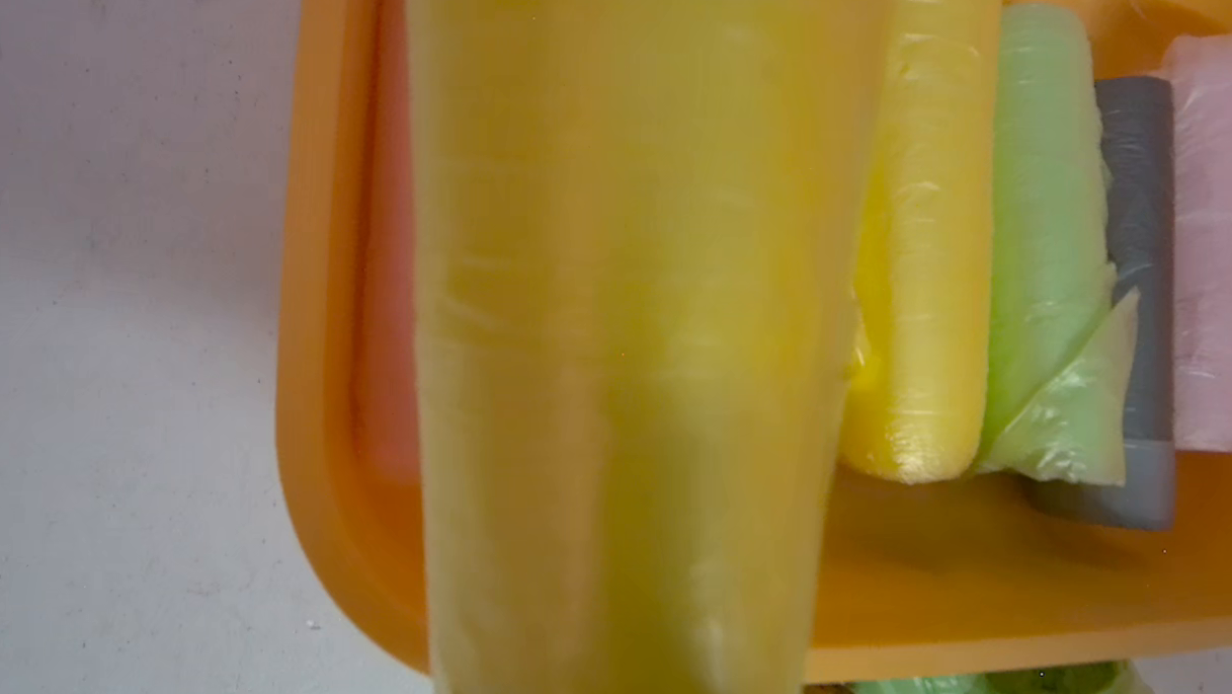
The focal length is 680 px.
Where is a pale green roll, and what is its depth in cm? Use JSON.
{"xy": [1061, 334], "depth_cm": 20.6}
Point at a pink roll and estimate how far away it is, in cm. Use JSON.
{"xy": [1223, 73], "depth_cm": 24.6}
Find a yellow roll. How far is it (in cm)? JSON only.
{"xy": [912, 419], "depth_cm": 20.1}
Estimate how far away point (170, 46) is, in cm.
18.4
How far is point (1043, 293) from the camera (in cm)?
20.9
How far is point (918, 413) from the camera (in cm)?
20.0
